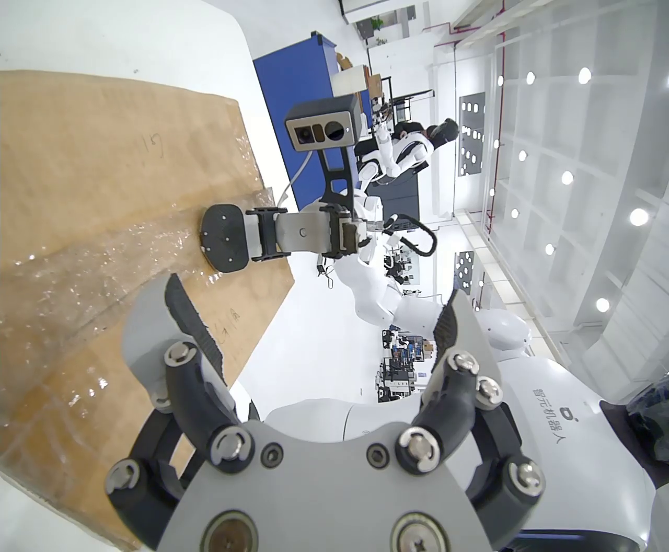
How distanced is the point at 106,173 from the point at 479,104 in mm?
8837

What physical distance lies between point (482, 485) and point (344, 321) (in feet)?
14.60

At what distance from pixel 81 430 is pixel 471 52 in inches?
358.16

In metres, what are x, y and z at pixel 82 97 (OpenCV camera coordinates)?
(-0.134, -0.103, 0.125)

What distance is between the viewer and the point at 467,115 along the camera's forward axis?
650.1 centimetres

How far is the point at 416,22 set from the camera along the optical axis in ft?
19.09

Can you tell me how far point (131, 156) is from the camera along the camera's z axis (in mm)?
153

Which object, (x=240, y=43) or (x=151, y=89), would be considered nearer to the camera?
(x=151, y=89)

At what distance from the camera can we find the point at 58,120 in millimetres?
114

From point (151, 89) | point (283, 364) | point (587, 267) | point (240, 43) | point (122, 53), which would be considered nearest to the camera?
point (151, 89)

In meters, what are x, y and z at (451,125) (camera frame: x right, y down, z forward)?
(1.039, -1.288, 1.992)

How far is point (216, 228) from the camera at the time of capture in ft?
0.71

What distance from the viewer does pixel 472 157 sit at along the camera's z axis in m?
6.80

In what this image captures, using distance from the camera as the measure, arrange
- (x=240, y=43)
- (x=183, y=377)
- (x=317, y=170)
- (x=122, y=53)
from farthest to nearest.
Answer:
(x=317, y=170), (x=240, y=43), (x=122, y=53), (x=183, y=377)

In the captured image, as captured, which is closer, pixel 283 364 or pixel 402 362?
pixel 283 364

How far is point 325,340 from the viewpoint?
351.4 cm

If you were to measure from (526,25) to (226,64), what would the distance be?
7891 millimetres

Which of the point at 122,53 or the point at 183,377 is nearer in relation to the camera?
the point at 183,377

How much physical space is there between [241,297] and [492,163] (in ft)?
28.10

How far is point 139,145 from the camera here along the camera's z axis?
0.16m

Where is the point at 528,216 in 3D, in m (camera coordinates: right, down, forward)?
(4.721, -1.522, 5.601)

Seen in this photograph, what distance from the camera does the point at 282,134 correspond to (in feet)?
3.14

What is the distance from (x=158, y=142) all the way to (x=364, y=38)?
8.56 meters
